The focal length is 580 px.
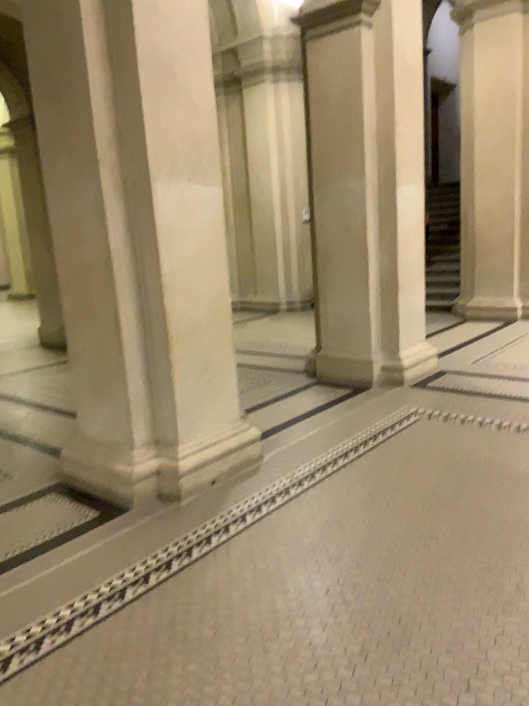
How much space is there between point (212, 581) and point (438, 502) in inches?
51.0

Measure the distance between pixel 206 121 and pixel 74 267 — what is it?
1.10m

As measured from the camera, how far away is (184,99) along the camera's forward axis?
317 cm

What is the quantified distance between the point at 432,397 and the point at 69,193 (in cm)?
329

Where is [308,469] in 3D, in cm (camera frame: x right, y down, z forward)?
(28, 77, 362)

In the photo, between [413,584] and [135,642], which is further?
[413,584]

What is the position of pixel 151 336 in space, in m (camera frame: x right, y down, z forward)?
(-0.63, -0.05, 3.28)

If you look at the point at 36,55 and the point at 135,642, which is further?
the point at 36,55

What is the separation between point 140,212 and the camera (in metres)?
3.11

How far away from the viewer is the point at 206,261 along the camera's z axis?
338 cm

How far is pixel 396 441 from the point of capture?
13.2 feet

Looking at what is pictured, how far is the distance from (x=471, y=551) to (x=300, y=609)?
843 mm

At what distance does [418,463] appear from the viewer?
361 cm

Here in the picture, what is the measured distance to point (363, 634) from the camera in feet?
6.91

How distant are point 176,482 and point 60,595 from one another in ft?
3.05

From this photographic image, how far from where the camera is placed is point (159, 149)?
3133 millimetres

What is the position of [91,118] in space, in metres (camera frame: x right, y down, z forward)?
(-0.87, -1.14, 2.94)

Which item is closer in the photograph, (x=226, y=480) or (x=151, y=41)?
(x=151, y=41)

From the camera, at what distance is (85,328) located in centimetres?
327

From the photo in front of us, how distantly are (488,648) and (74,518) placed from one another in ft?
7.13

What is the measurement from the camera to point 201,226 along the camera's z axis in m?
3.30

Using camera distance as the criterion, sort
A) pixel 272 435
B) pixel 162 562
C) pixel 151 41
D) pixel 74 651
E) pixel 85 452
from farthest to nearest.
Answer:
pixel 272 435
pixel 85 452
pixel 151 41
pixel 162 562
pixel 74 651

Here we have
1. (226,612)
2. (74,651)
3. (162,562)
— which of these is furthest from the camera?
(162,562)
